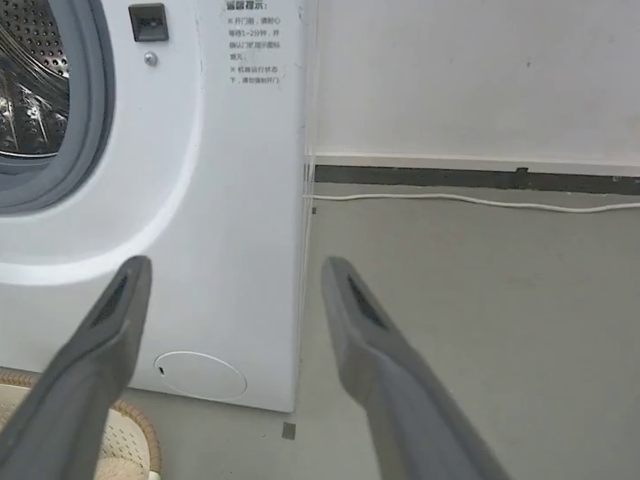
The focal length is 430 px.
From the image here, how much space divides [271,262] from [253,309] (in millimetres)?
67

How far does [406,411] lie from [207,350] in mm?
413

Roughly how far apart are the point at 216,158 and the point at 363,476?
429 mm

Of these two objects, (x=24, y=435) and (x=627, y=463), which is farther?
(x=627, y=463)

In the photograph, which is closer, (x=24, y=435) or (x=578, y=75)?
(x=24, y=435)

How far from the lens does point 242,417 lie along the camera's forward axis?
1.834 feet

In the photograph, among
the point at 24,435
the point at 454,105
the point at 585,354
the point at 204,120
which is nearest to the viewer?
the point at 24,435

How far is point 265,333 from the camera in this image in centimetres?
42.3

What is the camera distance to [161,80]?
275 millimetres

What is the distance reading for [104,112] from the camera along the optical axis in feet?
0.952

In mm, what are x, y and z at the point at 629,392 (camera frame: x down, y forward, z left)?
(199, 635, -394)

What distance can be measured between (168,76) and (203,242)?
5.24 inches

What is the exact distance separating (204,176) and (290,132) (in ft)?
0.234

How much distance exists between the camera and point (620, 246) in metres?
0.841

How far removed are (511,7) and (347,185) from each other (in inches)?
15.95

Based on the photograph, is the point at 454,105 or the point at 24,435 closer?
the point at 24,435

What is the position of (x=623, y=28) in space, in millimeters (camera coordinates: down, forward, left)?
(-324, 750, -457)

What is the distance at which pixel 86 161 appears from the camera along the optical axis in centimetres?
31.8

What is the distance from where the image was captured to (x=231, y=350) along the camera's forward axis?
45.1 cm

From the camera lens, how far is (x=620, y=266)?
80.7 cm

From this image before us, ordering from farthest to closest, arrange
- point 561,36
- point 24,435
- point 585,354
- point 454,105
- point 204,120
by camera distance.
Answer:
point 454,105
point 561,36
point 585,354
point 204,120
point 24,435

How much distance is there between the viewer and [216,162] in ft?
0.961

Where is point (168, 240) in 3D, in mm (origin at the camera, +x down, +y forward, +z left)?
(0, 343, 126)
